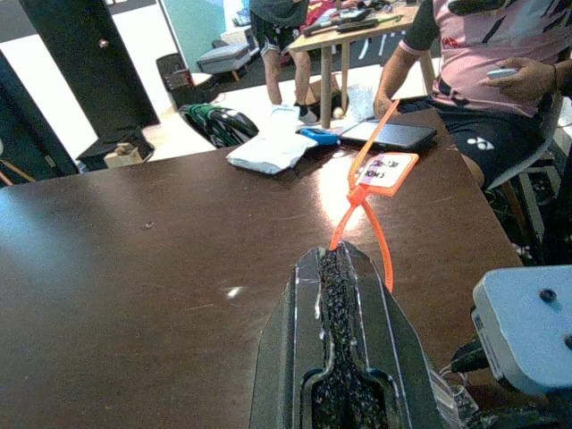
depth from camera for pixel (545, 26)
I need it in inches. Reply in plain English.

I'd say 33.5 in.

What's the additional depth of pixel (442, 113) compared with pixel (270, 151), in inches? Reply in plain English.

That's about 14.5 in.

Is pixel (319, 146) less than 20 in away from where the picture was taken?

no

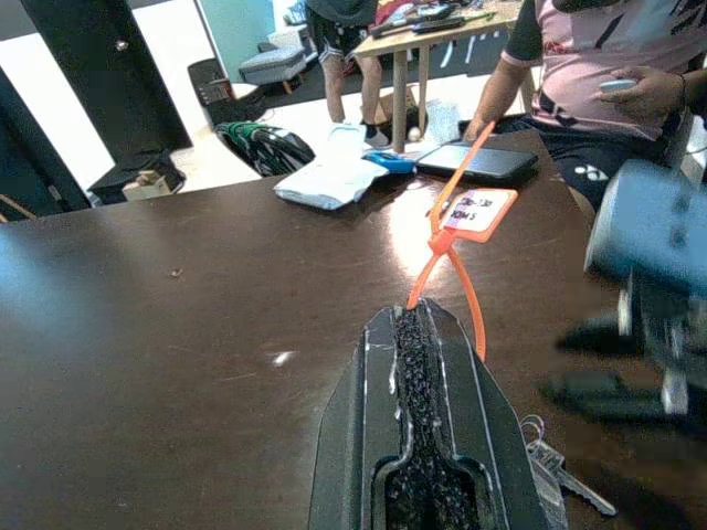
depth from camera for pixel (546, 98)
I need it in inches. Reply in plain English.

I'd say 38.5 in.

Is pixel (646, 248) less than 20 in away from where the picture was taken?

yes

